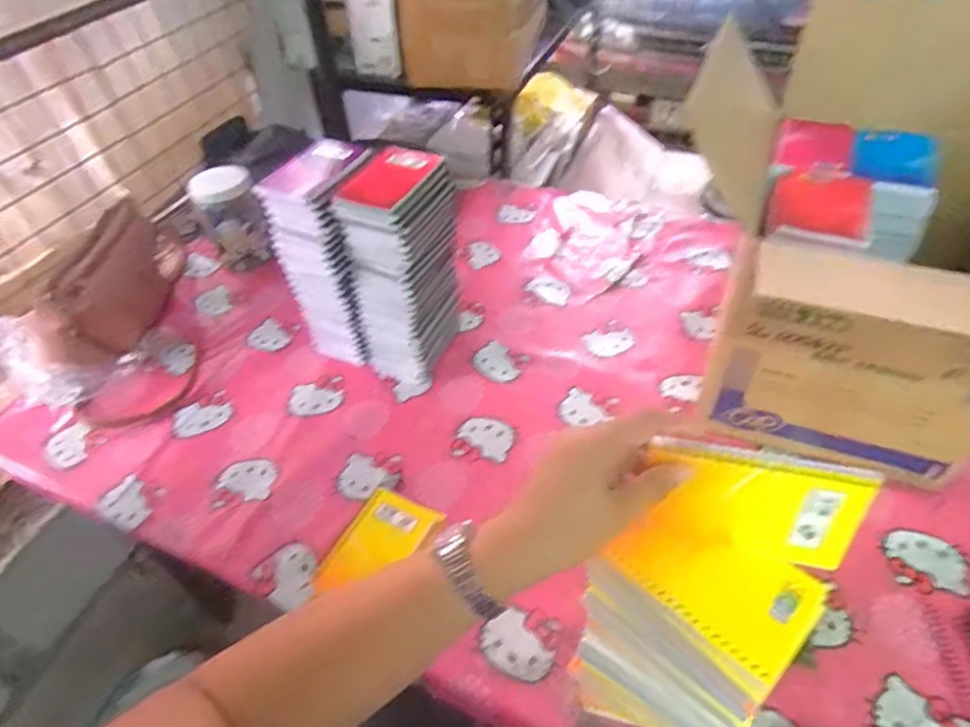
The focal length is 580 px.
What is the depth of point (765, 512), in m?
0.362
